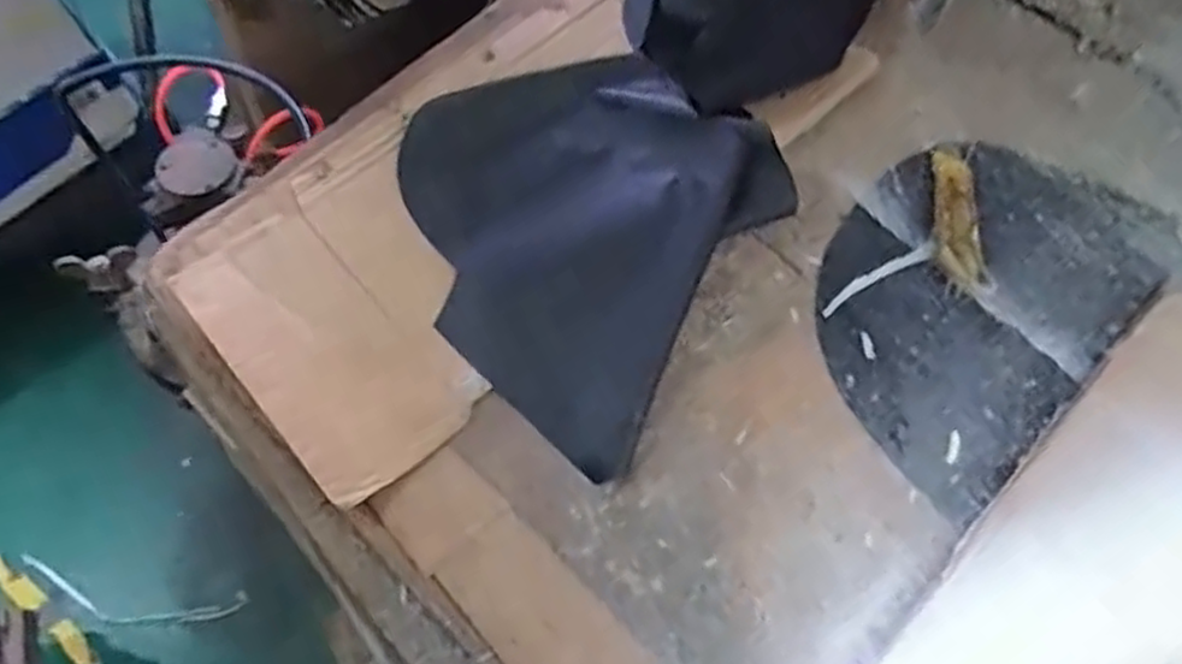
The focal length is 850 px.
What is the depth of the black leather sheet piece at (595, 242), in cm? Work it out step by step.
Opposite edges: (756, 119), (545, 439)
True size across the line of sight ≈ 31.1 cm
Apparent size = √((756 - 545)² + (439 - 119)²) = 383 px
Distance = focal length · true size / apparent size = 850 · 31.1 / 383 = 69.0 cm
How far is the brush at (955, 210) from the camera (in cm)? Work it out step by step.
Opposite edges: (946, 145), (965, 292)
True size across the line of sight ≈ 12.5 cm
Apparent size = √((965 - 946)² + (292 - 145)²) = 148 px
Distance = focal length · true size / apparent size = 850 · 12.5 / 148 = 71.8 cm
